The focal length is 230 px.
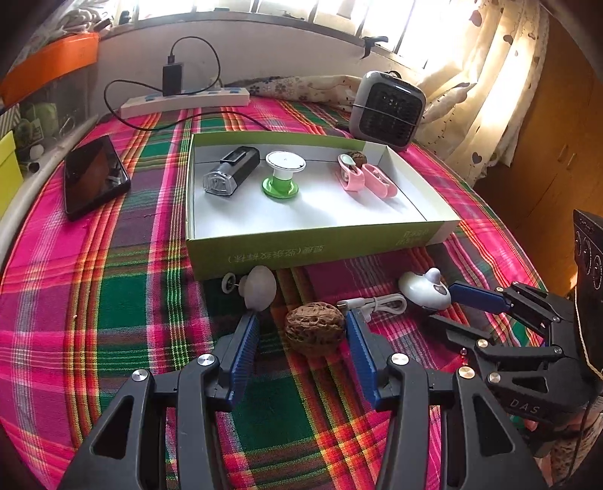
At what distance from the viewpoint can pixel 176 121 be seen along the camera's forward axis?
27.7 cm

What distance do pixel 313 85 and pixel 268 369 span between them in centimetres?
55.0

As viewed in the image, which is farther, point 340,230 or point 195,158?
point 195,158

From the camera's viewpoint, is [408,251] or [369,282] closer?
[369,282]

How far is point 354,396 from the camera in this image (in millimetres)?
111

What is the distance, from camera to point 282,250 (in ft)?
0.44

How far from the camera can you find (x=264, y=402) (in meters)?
0.10

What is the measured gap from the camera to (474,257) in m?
0.23

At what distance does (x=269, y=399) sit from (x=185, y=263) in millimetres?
99

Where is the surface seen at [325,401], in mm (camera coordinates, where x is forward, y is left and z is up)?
(106, -13, -78)

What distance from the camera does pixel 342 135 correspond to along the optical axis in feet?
1.16

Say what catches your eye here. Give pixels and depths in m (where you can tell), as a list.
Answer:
- green-and-white spool [283, 174]: 0.184 m
- shallow green-and-white box [324, 248]: 0.150 m
- power strip [185, 101]: 0.317 m
- black bicycle light [231, 170]: 0.177 m
- black phone [94, 177]
- brown walnut [356, 157]: 0.247 m

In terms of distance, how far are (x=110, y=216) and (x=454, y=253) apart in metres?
0.34

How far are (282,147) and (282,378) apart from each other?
21.8 cm

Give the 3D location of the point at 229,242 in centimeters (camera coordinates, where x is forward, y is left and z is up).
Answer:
(11.6, 3.7, 0.7)

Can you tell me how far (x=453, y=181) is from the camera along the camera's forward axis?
0.38 meters

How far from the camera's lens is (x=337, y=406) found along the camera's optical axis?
4.16 inches
